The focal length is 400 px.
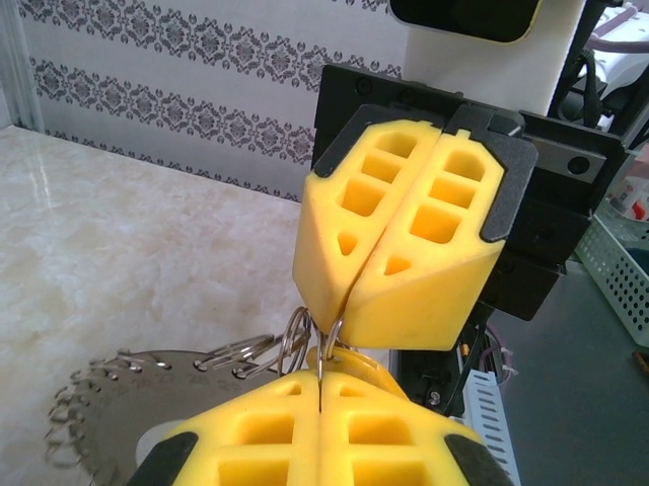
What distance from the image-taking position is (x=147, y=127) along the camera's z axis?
74.4cm

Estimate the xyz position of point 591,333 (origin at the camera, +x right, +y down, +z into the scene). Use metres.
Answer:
(0.390, 0.124, 0.561)

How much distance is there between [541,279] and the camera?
0.139m

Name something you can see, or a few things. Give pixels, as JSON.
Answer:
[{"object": "keyring", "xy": [70, 418]}]

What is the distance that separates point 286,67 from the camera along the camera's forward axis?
64.1 cm

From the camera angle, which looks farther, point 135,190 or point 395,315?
point 135,190

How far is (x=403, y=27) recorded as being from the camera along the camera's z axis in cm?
57.9

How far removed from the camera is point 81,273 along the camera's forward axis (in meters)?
0.466

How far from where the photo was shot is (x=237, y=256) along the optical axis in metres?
0.548

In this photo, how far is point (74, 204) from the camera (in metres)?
0.567

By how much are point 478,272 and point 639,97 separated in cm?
45.0

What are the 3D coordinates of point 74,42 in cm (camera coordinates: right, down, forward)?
(-41.9, -35.3, 67.9)

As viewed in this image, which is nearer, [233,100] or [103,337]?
[103,337]

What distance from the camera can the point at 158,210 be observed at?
0.597m

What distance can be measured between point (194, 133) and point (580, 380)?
71.1 cm

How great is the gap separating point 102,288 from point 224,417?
0.451m

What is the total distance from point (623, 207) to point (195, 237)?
0.676 m

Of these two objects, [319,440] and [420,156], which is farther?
[420,156]
